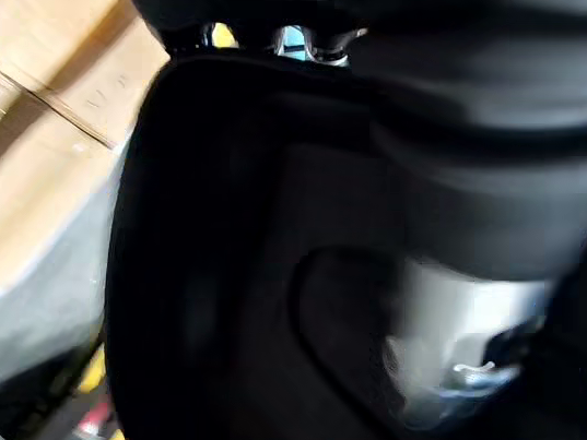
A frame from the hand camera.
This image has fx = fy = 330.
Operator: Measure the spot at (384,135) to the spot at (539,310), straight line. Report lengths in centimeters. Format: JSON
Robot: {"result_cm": 6.7}
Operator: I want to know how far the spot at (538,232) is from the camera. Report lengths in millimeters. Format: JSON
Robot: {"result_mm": 67}
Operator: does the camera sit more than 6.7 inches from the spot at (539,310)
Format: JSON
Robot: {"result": false}
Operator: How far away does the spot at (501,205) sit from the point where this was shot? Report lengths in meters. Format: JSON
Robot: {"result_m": 0.063}
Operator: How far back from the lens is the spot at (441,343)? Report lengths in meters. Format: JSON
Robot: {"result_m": 0.098}
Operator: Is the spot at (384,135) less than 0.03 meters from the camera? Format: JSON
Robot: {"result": false}
